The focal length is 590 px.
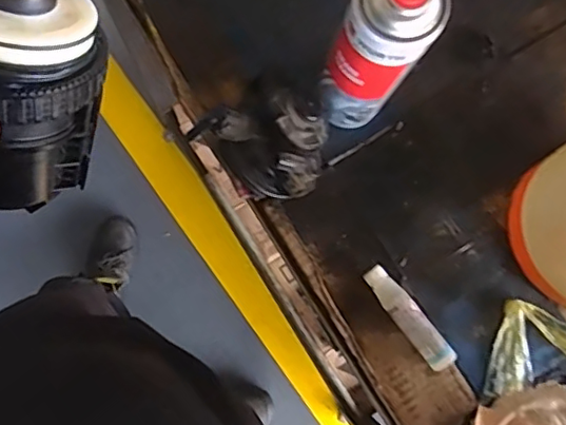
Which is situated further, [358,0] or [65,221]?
[65,221]

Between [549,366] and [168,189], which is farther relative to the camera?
[168,189]

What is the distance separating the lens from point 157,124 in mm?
1353

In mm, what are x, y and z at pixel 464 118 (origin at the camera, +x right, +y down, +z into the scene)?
(181, -95, 613)

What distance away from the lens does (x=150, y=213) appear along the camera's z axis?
54.12 inches

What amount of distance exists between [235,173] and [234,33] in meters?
0.182

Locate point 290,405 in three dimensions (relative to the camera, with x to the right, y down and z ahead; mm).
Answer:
(14, 431, 1351)

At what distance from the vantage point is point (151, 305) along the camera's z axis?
1372 millimetres

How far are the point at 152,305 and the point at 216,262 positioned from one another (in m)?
0.180

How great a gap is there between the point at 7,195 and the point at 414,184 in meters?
0.395

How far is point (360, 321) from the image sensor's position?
1.875ft

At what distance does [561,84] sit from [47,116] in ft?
1.741

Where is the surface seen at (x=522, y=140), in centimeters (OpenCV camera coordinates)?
(23.5, -7.1, 60.8)

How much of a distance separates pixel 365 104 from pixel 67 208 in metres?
0.968

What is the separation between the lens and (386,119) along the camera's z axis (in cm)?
60.6

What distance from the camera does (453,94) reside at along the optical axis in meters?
0.616

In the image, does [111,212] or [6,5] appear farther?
[111,212]

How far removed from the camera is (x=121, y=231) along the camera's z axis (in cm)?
131.7

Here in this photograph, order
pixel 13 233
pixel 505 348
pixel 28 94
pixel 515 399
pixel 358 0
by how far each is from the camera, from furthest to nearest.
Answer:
pixel 13 233, pixel 505 348, pixel 515 399, pixel 358 0, pixel 28 94

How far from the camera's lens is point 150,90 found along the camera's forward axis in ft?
4.191

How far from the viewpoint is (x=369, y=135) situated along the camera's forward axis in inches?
23.70

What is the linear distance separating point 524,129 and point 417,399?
283 mm

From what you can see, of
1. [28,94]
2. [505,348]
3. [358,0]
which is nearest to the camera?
[28,94]
